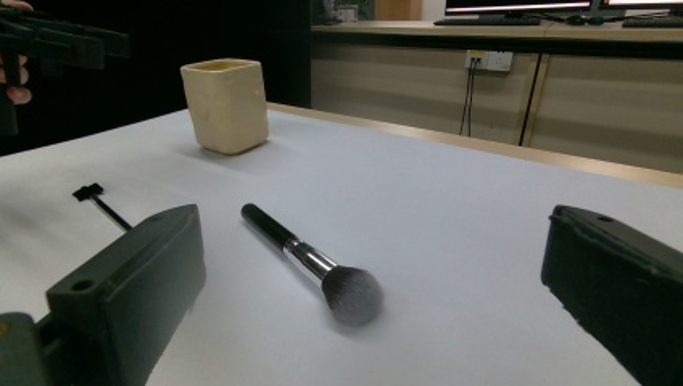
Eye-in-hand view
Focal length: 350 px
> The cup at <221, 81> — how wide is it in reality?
~9.7 centimeters.
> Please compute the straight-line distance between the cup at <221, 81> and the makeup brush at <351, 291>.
~31.4 centimeters.
